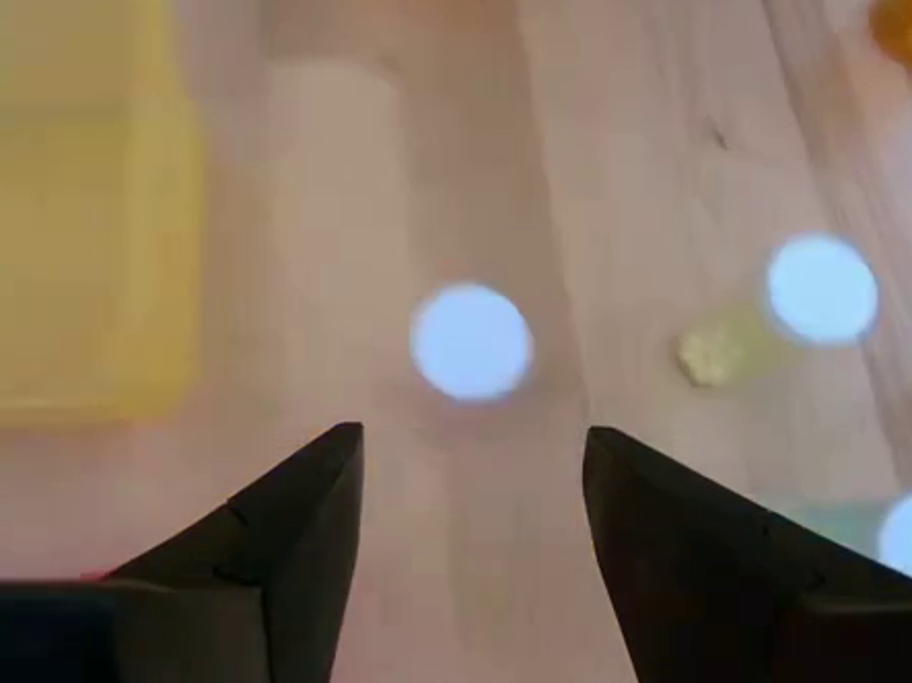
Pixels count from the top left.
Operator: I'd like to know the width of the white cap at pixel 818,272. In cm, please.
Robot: 2.7 centimeters
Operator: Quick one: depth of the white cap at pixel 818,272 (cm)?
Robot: 15.6 centimeters
